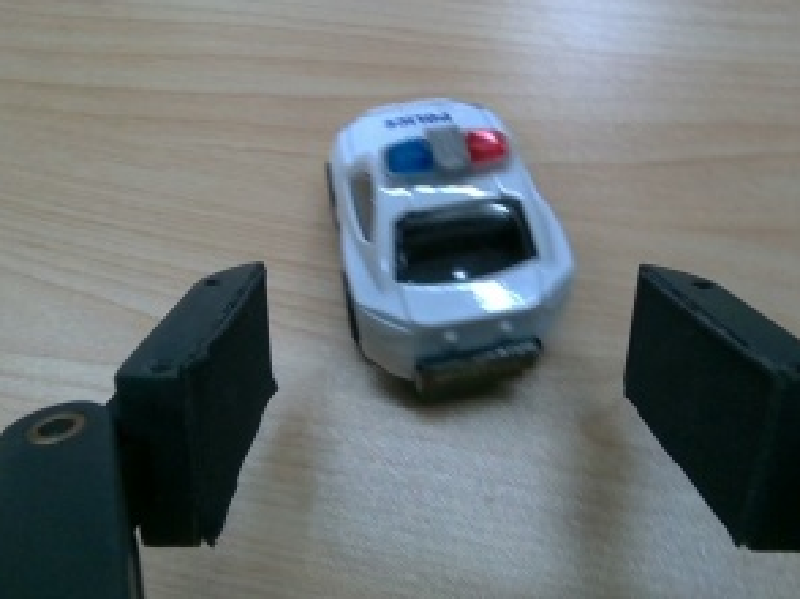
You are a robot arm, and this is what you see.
the small white toy police car @ (453, 243) breadth (millimetres)	38
the small white toy police car @ (453, 243) depth (millimetres)	100
